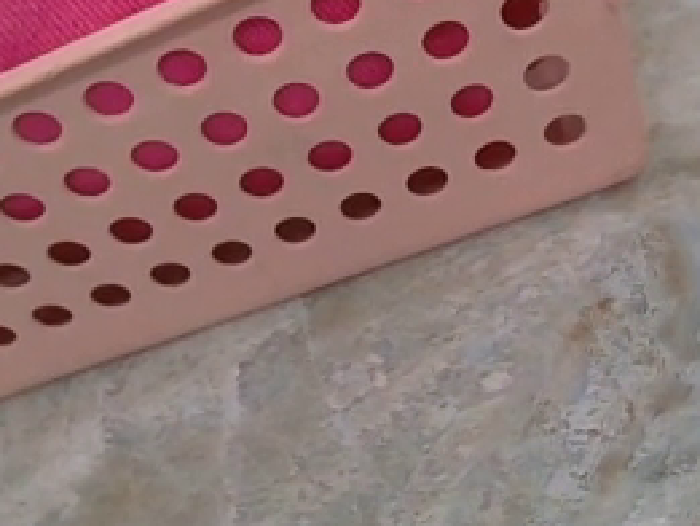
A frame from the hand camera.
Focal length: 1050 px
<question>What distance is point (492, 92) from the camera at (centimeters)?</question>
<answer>20.2 centimeters</answer>
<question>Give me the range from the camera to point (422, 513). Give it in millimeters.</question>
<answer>193 millimeters</answer>
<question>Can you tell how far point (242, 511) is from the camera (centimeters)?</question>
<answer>21.1 centimeters</answer>
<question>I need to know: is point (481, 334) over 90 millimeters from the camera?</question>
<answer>yep</answer>
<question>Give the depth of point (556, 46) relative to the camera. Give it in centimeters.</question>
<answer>19.5 centimeters</answer>
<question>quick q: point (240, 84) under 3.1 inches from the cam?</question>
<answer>nope</answer>
